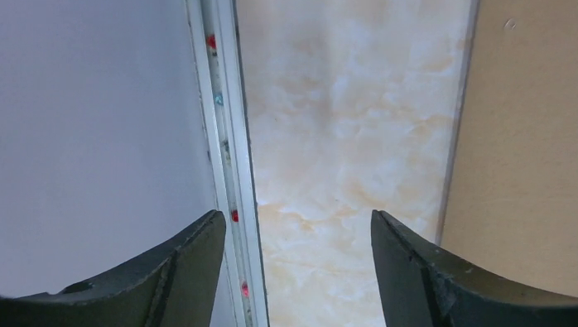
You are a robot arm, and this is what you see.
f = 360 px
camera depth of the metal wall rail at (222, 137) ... 9.2 in.
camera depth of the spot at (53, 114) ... 6.3 in.
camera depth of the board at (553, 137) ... 6.5 in.
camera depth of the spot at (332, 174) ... 8.3 in.
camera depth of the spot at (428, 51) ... 6.6 in.
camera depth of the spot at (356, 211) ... 8.5 in.
